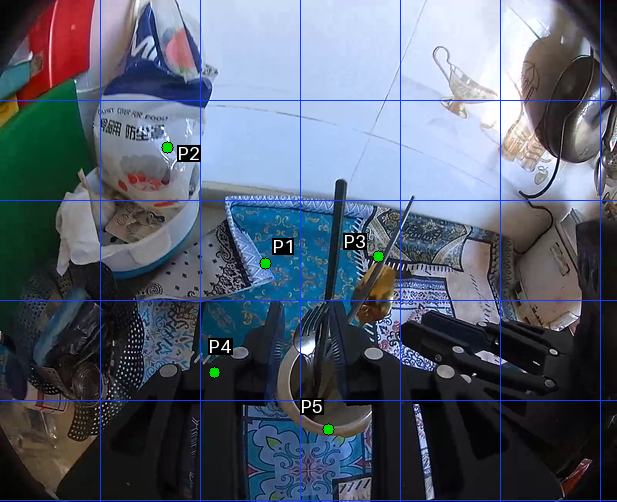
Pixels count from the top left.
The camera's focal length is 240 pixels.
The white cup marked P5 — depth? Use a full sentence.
The white cup marked P5 is at a depth of 0.143 m.

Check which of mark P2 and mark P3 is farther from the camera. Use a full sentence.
Of mark P2 and mark P3, the more remote from the camera is mark P3.

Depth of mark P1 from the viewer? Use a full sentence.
The range from the camera to mark P1 is 0.309 m.

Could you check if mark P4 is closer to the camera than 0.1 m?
Yes

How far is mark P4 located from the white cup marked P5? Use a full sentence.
From mark P4 to the white cup marked P5 it is 0.131 m.

